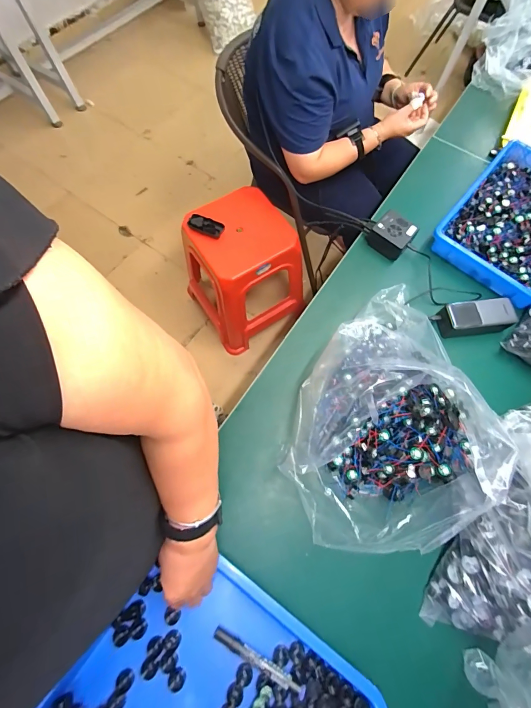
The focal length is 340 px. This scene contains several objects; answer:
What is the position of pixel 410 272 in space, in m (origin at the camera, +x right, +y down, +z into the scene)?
(0.307, -0.176, 0.684)

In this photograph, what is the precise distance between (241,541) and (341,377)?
0.973 ft

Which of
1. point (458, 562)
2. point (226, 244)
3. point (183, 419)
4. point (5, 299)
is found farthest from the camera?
point (226, 244)

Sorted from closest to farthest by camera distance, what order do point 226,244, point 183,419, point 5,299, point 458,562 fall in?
point 5,299, point 183,419, point 458,562, point 226,244

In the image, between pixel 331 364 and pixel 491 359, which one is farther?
pixel 491 359

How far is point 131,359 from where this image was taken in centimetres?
21.0

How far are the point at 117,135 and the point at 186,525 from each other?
87.95 inches

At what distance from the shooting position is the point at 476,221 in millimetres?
686

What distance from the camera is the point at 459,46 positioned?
4.675 feet

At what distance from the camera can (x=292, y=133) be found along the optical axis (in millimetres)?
807

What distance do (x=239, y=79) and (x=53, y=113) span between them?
1528 mm

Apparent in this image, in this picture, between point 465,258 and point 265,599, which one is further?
point 465,258

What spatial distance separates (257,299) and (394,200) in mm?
707

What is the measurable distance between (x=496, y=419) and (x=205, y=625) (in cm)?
48.8

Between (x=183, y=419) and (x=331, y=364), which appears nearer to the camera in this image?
(x=183, y=419)

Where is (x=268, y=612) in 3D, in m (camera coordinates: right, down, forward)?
(0.007, 0.364, 0.524)

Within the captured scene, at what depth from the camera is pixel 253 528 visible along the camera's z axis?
55.7 cm

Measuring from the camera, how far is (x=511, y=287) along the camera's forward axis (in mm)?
624

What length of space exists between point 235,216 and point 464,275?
69.0 cm

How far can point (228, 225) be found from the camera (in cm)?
103.8

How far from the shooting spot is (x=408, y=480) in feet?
1.715

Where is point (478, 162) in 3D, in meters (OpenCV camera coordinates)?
(0.549, -0.497, 0.797)

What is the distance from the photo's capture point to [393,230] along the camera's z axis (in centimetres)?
66.1
